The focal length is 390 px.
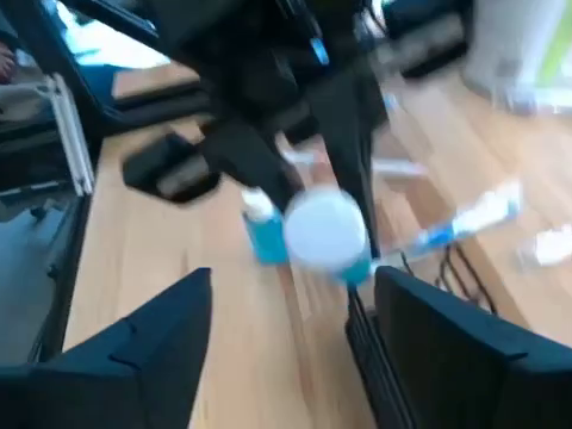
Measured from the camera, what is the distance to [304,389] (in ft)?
1.00

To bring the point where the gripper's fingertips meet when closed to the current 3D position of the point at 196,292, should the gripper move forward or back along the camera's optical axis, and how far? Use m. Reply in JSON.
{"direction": "back", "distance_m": 0.024}

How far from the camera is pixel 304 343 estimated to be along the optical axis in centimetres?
32.5

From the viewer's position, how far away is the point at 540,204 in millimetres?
380

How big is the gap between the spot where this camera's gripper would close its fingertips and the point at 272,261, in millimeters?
268

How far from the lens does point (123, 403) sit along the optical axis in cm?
5.2

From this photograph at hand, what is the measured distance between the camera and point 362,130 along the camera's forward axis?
177 mm

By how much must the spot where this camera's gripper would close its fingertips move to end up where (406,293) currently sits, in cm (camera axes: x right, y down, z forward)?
(2.3, 0.0, -2.1)

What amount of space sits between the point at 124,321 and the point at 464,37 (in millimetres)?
180

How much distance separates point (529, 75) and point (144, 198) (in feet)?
1.54

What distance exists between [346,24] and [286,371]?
0.26 m

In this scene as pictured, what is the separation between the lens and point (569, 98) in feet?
1.50

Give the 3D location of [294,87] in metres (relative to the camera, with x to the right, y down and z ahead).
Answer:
(0.004, -0.058, 0.176)

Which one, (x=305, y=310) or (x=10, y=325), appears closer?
(x=305, y=310)

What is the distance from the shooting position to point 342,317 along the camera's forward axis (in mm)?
335

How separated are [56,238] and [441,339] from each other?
1719 mm

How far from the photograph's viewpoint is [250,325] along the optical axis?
1.118 ft

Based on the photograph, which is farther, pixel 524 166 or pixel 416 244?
pixel 524 166

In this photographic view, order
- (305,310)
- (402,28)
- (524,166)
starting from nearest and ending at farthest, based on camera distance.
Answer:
(402,28)
(305,310)
(524,166)

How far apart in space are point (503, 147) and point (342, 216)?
401 mm

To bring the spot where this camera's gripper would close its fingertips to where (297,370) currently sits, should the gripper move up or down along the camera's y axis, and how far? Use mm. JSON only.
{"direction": "down", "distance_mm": 108}

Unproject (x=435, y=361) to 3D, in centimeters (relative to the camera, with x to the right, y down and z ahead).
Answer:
(3.0, 2.9, 7.8)

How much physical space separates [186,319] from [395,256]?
0.31 meters

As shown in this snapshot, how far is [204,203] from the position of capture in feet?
1.44

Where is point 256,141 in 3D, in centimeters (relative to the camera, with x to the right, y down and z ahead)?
(-1.4, -3.4, 17.8)

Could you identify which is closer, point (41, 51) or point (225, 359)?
point (225, 359)

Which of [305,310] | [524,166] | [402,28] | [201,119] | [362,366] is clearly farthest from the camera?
[201,119]
